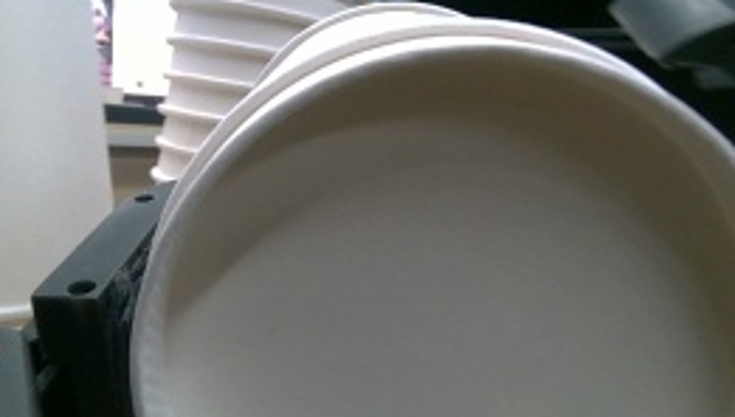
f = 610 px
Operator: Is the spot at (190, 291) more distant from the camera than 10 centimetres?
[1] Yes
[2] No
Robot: 2
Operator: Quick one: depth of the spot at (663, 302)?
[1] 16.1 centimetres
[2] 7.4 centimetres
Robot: 2
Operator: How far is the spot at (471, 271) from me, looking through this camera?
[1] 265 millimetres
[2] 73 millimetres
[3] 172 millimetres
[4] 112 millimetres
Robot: 2
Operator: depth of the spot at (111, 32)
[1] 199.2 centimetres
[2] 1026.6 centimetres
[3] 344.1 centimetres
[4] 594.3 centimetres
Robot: 1
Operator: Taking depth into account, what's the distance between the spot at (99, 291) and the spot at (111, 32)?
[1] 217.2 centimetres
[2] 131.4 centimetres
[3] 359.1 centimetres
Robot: 1
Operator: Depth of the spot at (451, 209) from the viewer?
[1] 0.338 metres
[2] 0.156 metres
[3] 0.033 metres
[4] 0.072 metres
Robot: 4
